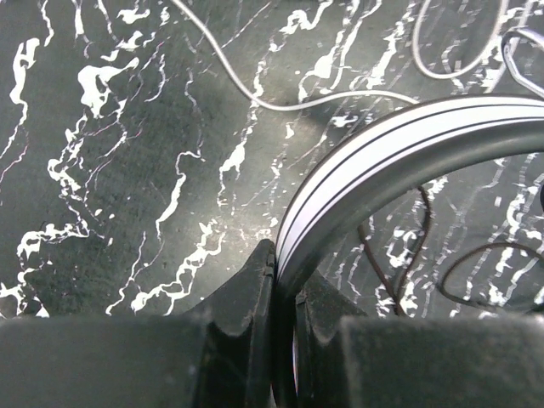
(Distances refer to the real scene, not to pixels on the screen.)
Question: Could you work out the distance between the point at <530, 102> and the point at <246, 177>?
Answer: About 26 cm

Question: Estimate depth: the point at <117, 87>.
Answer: About 30 cm

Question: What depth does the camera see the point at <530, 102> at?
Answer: About 8 cm

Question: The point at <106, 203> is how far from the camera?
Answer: About 33 cm

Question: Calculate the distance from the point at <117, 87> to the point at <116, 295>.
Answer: About 19 cm

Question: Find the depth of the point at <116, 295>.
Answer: About 35 cm

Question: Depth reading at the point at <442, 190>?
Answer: About 35 cm

